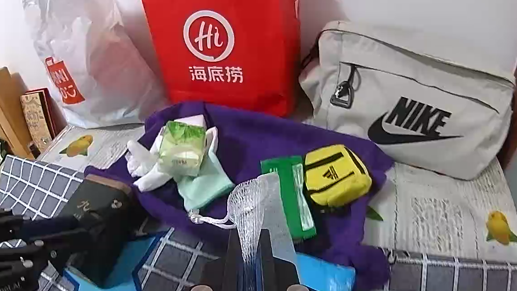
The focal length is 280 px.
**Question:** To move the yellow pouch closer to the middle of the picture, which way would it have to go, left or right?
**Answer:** Left

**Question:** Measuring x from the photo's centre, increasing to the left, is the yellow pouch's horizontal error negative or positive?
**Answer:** Negative

